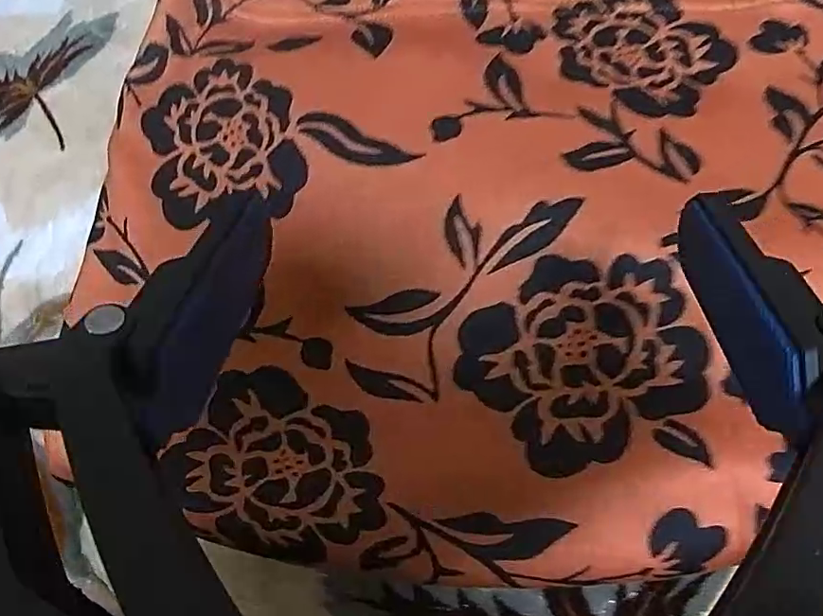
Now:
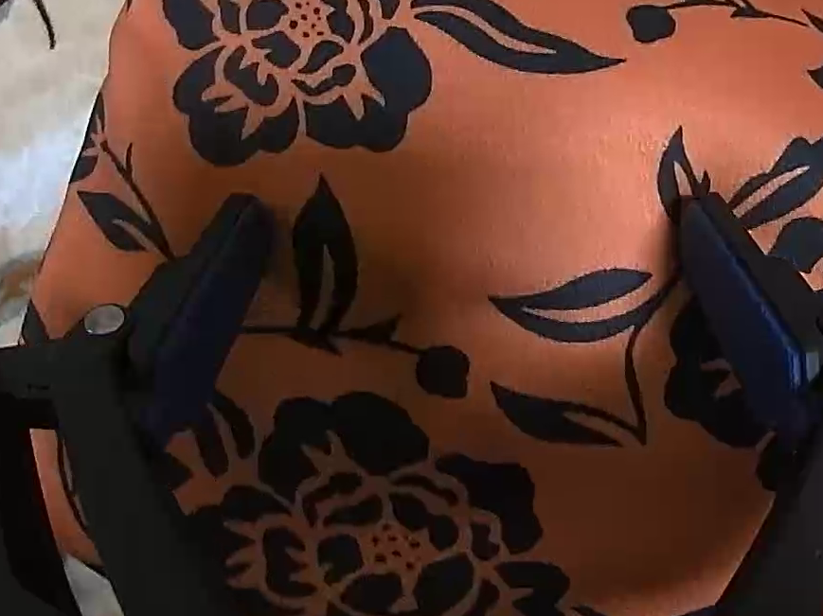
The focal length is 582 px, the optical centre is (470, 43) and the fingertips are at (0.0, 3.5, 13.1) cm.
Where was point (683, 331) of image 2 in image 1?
[466, 332]
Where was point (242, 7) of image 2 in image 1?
[193, 126]
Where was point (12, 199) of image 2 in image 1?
[42, 259]
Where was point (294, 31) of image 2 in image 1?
[225, 142]
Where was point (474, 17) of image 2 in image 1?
[333, 130]
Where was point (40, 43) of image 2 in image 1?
[53, 145]
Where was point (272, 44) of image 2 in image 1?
[212, 150]
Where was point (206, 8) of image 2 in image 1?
[170, 126]
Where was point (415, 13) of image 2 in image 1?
[299, 129]
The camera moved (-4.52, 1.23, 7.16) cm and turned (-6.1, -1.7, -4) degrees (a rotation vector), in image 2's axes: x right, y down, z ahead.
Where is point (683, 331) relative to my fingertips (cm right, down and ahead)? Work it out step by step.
Match in image 1: (466, 332)
Lens distortion: too large to triangulate
Estimated depth ≈ 10.2 cm
Right of the camera ≈ 4.3 cm
Down from the camera ≈ 5.9 cm
Offset = (right, down, depth) - fingertips = (4.3, 5.9, 10.2) - (0.0, 3.5, 13.1) = (4.3, 2.4, -2.9) cm
Between the fingers? maybe
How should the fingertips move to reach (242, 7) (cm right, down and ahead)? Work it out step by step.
Match in image 1: (193, 126)
Lens distortion: too large to triangulate
Estimated depth ≈ 14.7 cm
Right of the camera ≈ -6.1 cm
Down from the camera ≈ -1.0 cm
Offset = (right, down, depth) - fingertips = (-6.1, -1.0, 14.7) - (0.0, 3.5, 13.1) = (-6.1, -4.5, 1.6) cm
Between the fingers? no
